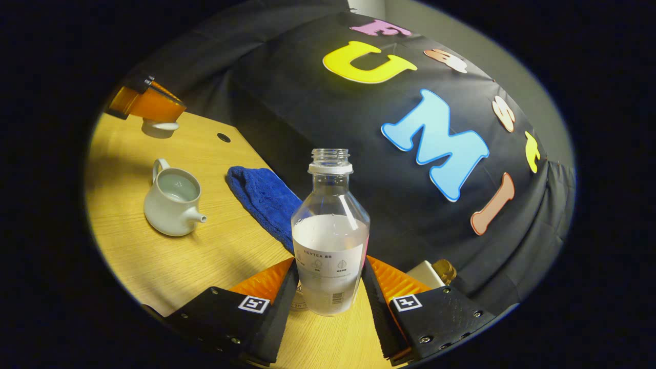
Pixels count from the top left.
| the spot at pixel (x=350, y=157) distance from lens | 528 millimeters |
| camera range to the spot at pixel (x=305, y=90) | 543 millimeters |
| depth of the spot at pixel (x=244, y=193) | 333 millimeters |
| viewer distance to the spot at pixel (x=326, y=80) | 520 millimeters |
